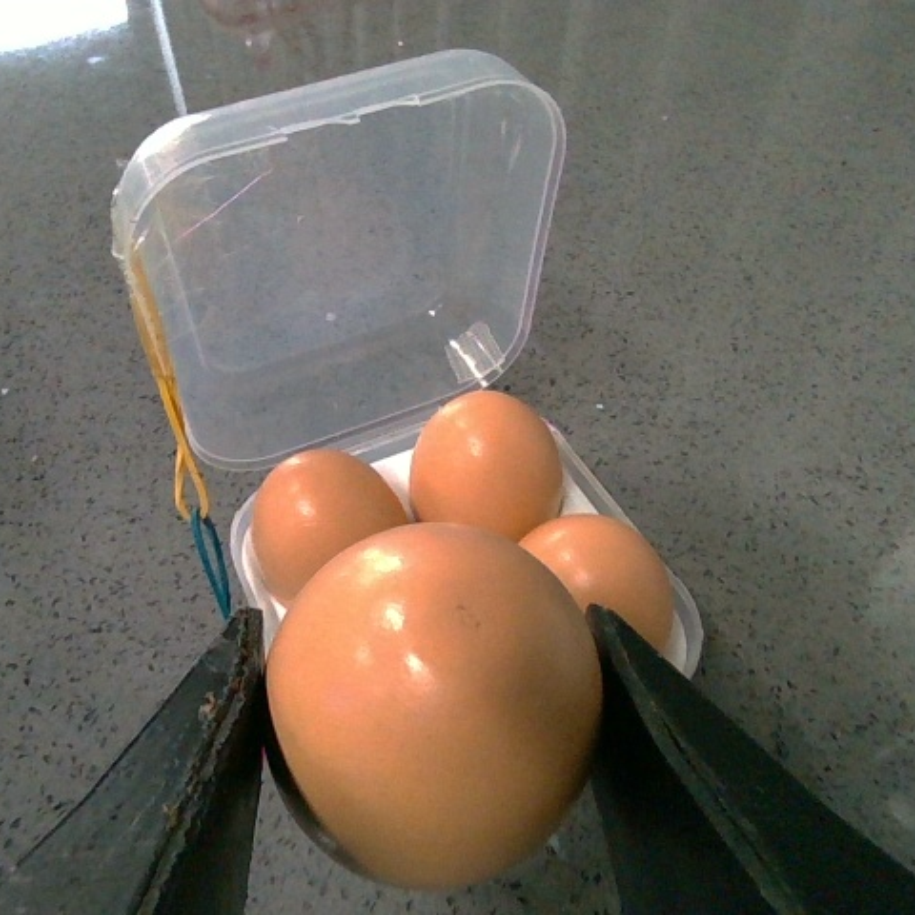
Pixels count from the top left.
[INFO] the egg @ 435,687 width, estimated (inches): 1.5
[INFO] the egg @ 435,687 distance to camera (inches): 3.1
